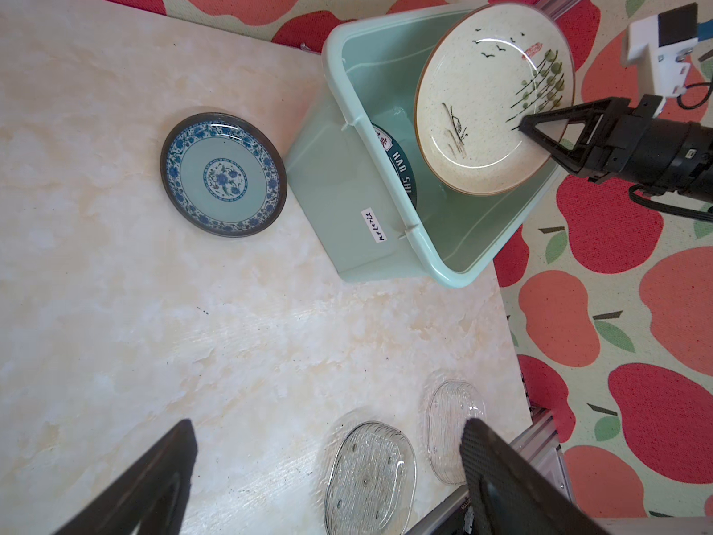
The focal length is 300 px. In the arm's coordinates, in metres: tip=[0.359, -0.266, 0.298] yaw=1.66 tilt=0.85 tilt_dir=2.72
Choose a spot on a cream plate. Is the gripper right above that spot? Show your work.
Cream plate: pixel (498, 73)
Going straight down, the gripper lands at: (203, 369)
Gap right in the image ≈ 0.247 m
Gap up in the image ≈ 0.295 m
Image right, in the arm's axes = (cos(yaw), sin(yaw)) = (cos(1.66), sin(1.66)) = (-0.089, 0.996)
Image up, in the arm's axes = (-sin(yaw), cos(yaw)) = (-0.996, -0.089)
Move = gap right × image right + gap up × image up = 0.247 × (-0.089, 0.996) + 0.295 × (-0.996, -0.089) = (-0.316, 0.220) m
Goal = tip + move = (0.359, -0.266) + (-0.316, 0.220) = (0.043, -0.046) m
Length of the move = √((-0.316)² + 0.220²) = 0.385 m
Lined up (within 0.02 m)? 0.385 ≥ 0.02, so no
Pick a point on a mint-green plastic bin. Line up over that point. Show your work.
Mint-green plastic bin: pixel (341, 195)
Going straight down, the gripper lands at: (203, 369)
Gap right in the image ≈ 0.118 m
Gap up in the image ≈ 0.180 m
Image right, in the arm's axes = (cos(yaw), sin(yaw)) = (cos(1.66), sin(1.66)) = (-0.089, 0.996)
Image up, in the arm's axes = (-sin(yaw), cos(yaw)) = (-0.996, -0.089)
Move = gap right × image right + gap up × image up = 0.118 × (-0.089, 0.996) + 0.180 × (-0.996, -0.089) = (-0.190, 0.102) m
Goal = tip + move = (0.359, -0.266) + (-0.190, 0.102) = (0.169, -0.164) m
Length of the move = √((-0.190)² + 0.102²) = 0.216 m
Lined up already (within 0.02 m)? 0.216 ≥ 0.02, so no
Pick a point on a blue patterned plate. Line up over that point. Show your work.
Blue patterned plate: pixel (222, 164)
Going straight down, the gripper lands at: (203, 369)
Gap right in the image ≈ 0.000 m
Gap up in the image ≈ 0.235 m
Image right, in the arm's axes = (cos(yaw), sin(yaw)) = (cos(1.66), sin(1.66)) = (-0.089, 0.996)
Image up, in the arm's axes = (-sin(yaw), cos(yaw)) = (-0.996, -0.089)
Move = gap right × image right + gap up × image up = 0.000 × (-0.089, 0.996) + 0.235 × (-0.996, -0.089) = (-0.234, -0.021) m
Goal = tip + move = (0.359, -0.266) + (-0.234, -0.021) = (0.125, -0.287) m
Length of the move = √((-0.234)² + (-0.021)²) = 0.235 m
Lined up already (within 0.02 m)? 0.235 ≥ 0.02, so no
